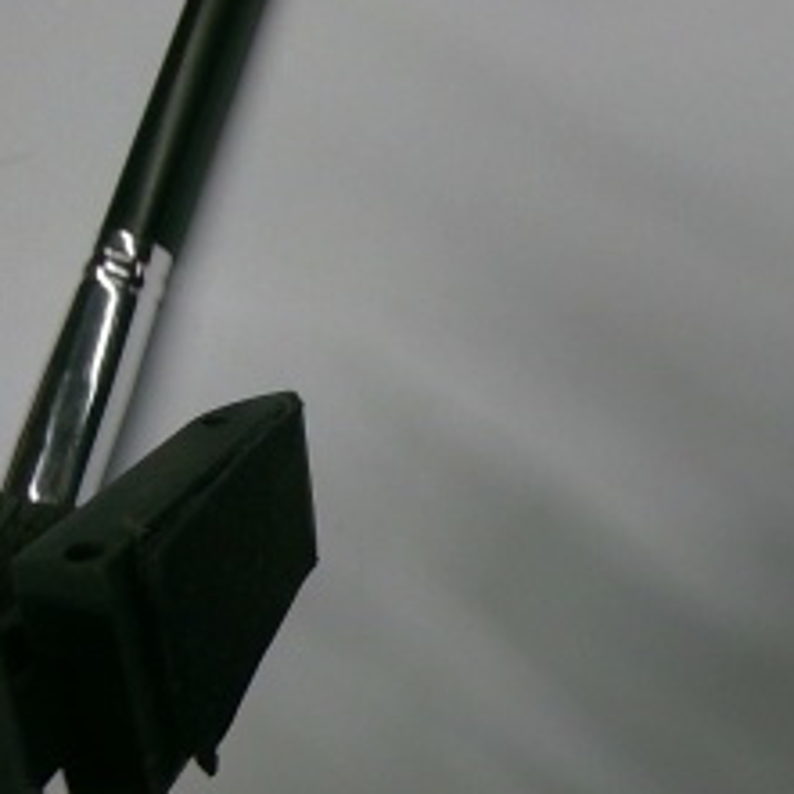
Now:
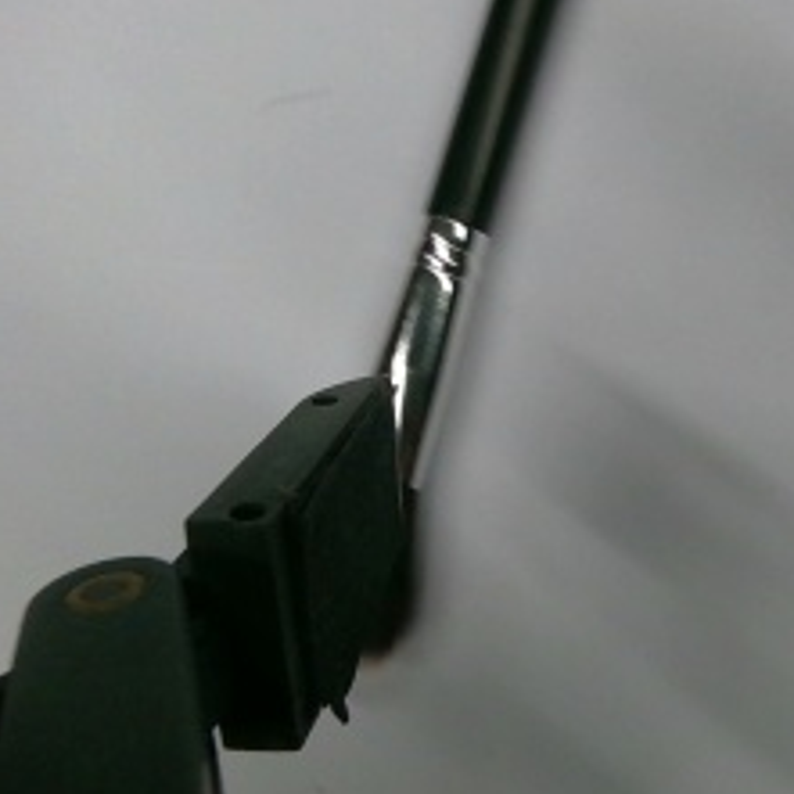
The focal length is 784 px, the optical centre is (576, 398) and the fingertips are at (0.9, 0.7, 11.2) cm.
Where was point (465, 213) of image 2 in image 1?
[138, 224]
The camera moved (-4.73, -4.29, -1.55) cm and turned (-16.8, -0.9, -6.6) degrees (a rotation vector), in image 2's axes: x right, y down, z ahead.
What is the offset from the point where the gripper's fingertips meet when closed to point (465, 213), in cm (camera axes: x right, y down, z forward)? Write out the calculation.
In image 1: (138, 224)
Lens distortion: small
Corrected for the turn = (138, 224) rotated by (16.8, 0.9, 6.6) degrees = (138, -97)
Shift in x = 138 - 465 = -327 px
Pixels from centre = 138 - 576 = -438 px
Depth = (focal length * move right - pixels from centre * move ahead) / shift = (784 * (-4.73) - (-438) * (-1.55)) / (-327) = (-3708.32 - 678.9) / (-327) = -4387.22 / (-327) = 13.4 cm
Right of the camera = (x - centre x) * depth / focal length = (465 - 576) * 13.4 / 784 = -1.9 cm
Down from the camera = (y - centre y) * depth / focal length = (213 - 398) * 13.4 / 784 = -3.2 cm
From the fingertips = (right, down, depth) - fingertips = (-1.9, -3.2, 13.4) - (0.9, 0.7, 11.2) = (-2.8, -3.9, 2.2) cm
If I closed now, would that point be between the fingertips? no
